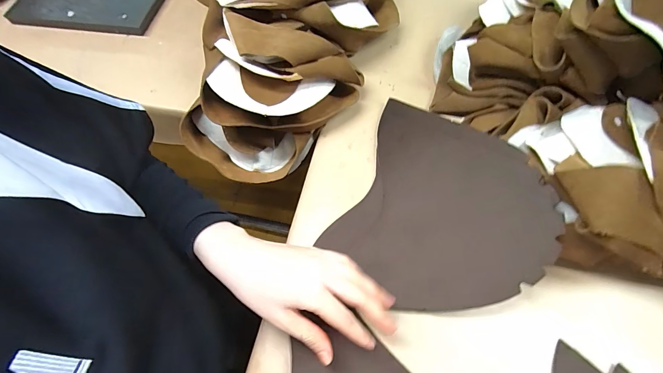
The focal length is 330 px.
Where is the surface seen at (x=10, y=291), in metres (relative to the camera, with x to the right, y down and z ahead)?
(-0.175, 0.057, 0.180)

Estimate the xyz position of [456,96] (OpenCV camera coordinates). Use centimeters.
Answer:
(17.4, -12.5, 45.9)

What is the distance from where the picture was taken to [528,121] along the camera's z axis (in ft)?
1.268

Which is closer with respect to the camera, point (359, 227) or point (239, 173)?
point (359, 227)

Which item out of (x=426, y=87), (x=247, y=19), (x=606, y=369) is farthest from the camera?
(x=426, y=87)

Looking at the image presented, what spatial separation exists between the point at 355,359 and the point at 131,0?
73.9cm

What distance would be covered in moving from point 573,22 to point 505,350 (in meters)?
0.341

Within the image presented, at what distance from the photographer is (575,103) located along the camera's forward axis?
0.386 m

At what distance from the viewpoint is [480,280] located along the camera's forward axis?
1.085 ft

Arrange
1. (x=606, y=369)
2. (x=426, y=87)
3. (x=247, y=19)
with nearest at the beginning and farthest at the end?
1. (x=606, y=369)
2. (x=247, y=19)
3. (x=426, y=87)

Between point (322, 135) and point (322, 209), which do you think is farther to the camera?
point (322, 135)

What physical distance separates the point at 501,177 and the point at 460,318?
0.156 meters

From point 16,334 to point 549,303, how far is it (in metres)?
0.435

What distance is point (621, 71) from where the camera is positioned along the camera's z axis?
0.342 m

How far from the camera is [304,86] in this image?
443mm

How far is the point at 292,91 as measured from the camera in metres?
0.445

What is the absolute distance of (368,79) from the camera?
489 millimetres

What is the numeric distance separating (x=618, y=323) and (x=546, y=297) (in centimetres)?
6.8

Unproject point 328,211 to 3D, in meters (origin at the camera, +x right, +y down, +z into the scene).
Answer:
(-0.004, 0.031, 0.411)

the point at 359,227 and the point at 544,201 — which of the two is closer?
the point at 544,201

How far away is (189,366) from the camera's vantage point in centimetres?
32.4

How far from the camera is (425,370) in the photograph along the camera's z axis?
1.075 feet
